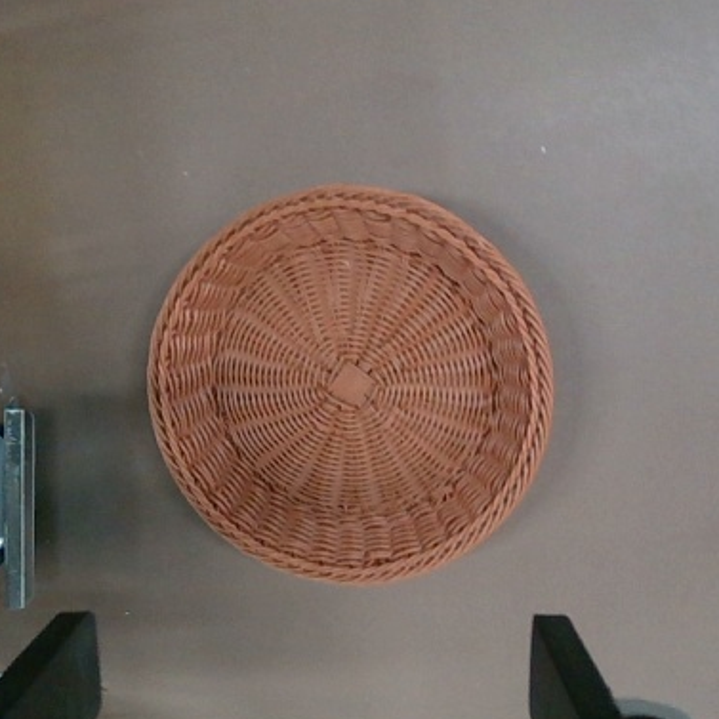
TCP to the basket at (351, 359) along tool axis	41.2 cm
